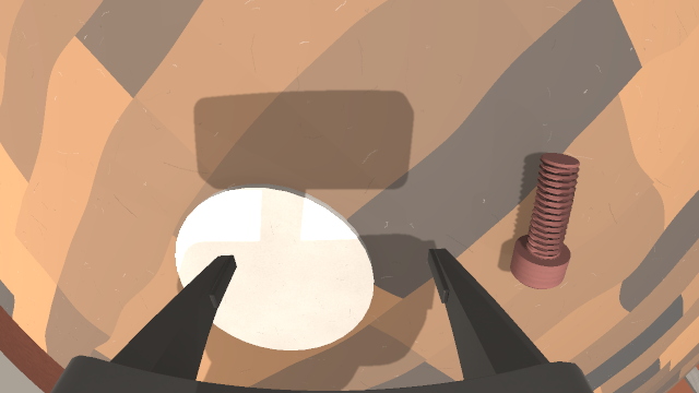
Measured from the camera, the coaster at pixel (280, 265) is 127 millimetres away.
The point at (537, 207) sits 106 millimetres from the camera.
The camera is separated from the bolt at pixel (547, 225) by 103 millimetres.
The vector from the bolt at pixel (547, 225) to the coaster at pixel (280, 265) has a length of 106 millimetres.
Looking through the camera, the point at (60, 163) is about 114 millimetres away.
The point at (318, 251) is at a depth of 124 millimetres.
